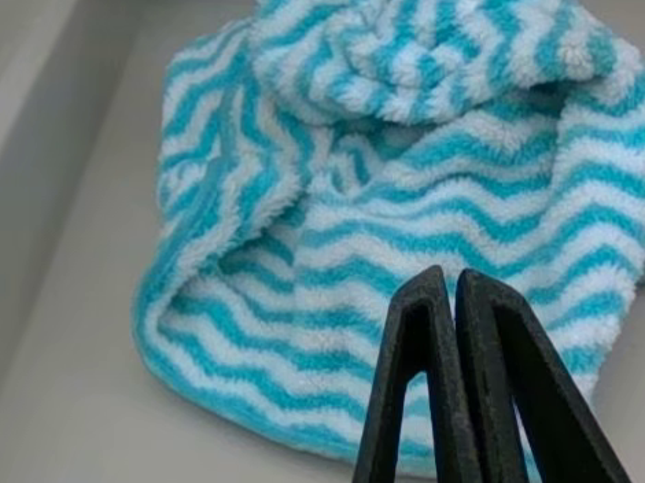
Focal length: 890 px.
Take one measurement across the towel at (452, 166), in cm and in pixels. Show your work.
Actual span ≈ 19.1 cm
Edges: (180, 393), (612, 33)
Span in pixels = √((612 - 180)² + (393 - 33)²) = 562 px
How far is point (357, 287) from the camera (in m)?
0.313
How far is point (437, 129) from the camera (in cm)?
32.8
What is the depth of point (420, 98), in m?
0.318
